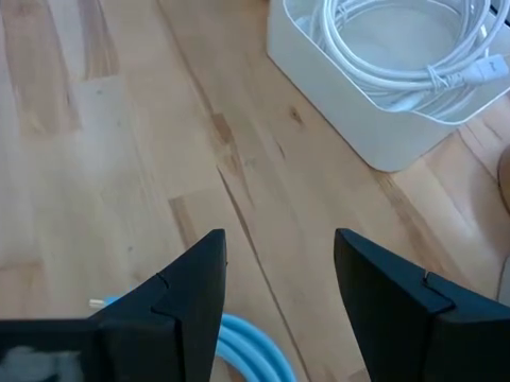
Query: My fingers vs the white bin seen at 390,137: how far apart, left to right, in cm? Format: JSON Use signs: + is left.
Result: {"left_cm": -8.9}
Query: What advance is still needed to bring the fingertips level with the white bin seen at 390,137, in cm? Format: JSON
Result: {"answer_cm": 15.9}
